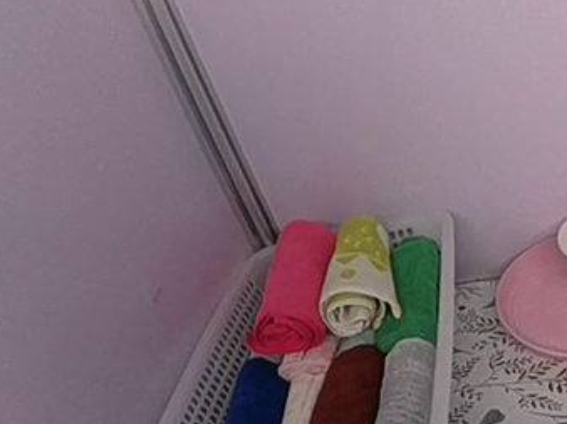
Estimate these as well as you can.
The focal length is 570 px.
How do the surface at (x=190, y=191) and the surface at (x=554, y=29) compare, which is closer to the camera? surface at (x=554, y=29)
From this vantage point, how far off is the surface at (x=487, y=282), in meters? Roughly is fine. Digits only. 0.64
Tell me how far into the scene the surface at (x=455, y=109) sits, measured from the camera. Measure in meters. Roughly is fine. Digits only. 0.56
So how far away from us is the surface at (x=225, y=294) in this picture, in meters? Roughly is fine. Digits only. 0.66
